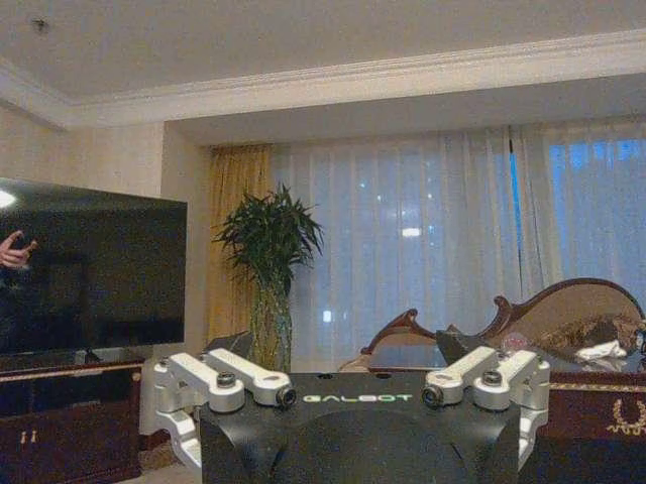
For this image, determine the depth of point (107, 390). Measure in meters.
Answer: 2.21 meters
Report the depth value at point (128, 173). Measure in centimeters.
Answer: 294 centimeters
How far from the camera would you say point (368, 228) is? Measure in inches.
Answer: 136 inches
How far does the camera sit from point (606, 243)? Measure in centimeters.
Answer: 307 centimeters
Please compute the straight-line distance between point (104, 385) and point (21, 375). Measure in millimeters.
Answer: 389 millimeters
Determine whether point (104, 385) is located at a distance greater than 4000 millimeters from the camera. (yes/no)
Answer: no
